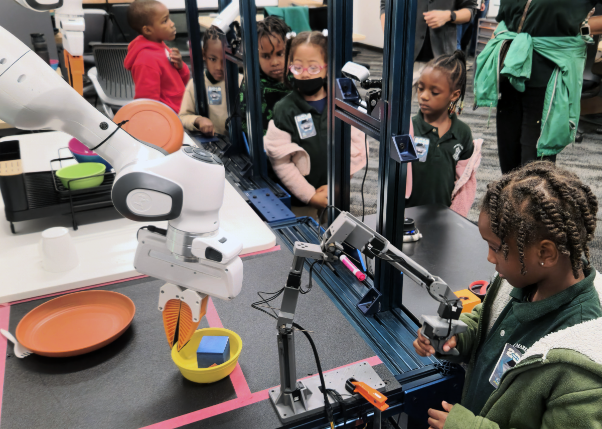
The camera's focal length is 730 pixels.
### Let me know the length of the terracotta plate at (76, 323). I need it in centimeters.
24

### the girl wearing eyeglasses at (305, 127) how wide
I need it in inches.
11

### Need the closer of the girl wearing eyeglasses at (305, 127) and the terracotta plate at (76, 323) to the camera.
terracotta plate

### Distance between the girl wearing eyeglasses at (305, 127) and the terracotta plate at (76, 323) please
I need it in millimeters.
990

